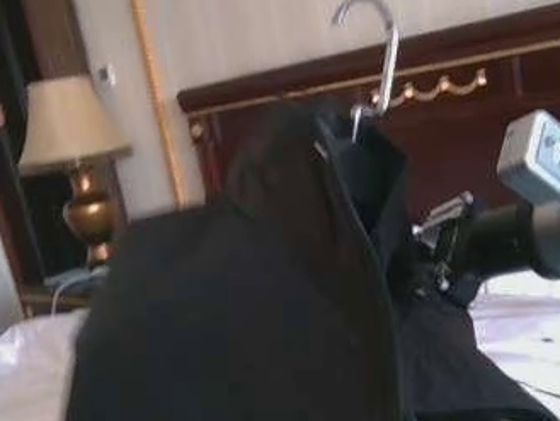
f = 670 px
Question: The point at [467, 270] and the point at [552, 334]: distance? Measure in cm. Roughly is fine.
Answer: They're about 58 centimetres apart.

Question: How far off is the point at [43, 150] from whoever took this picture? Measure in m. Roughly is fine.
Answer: Looks like 2.58 metres.

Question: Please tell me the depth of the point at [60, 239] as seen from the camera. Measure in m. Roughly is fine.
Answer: 3.89 metres.

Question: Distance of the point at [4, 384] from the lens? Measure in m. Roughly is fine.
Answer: Its depth is about 1.54 metres.

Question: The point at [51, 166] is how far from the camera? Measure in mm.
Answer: About 2593 millimetres from the camera.

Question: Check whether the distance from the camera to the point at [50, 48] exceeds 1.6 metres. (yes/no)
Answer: yes

